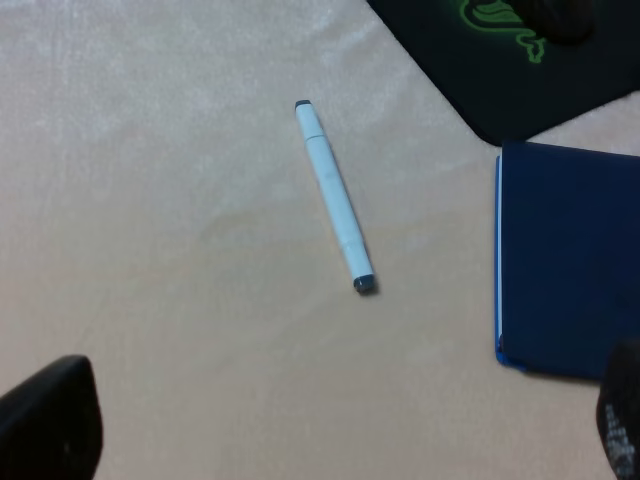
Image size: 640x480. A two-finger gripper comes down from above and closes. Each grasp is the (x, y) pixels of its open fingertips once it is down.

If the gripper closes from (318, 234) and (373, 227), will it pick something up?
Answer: Yes

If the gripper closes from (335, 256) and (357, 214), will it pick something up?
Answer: No

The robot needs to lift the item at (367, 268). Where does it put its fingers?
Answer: [[304, 195], [357, 183]]

